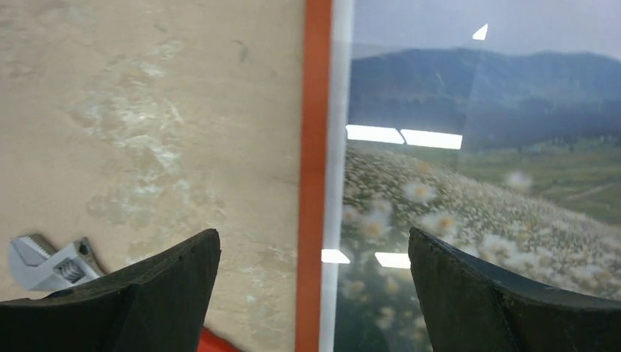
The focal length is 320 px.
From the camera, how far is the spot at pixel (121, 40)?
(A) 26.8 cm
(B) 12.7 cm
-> (A) 26.8 cm
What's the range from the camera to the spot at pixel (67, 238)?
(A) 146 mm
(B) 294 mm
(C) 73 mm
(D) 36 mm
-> (B) 294 mm
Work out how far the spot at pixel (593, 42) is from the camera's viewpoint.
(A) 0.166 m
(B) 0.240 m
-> (B) 0.240 m
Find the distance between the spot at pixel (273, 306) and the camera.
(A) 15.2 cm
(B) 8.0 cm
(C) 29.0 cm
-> (C) 29.0 cm
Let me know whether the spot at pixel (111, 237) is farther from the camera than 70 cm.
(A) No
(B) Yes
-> (A) No
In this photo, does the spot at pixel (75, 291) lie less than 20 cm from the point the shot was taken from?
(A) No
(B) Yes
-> (B) Yes
